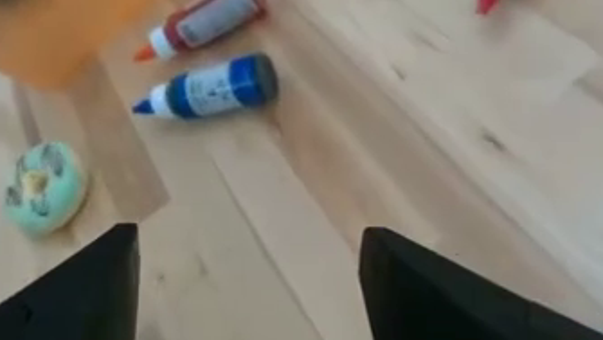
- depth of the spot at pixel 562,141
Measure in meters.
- about 0.345 m
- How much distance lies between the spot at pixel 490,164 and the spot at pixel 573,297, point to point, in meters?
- about 0.081 m
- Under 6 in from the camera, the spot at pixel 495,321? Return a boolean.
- true
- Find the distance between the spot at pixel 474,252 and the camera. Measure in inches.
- about 13.3 in
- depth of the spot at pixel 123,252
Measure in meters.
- about 0.089 m
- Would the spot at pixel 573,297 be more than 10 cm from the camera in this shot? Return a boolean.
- true
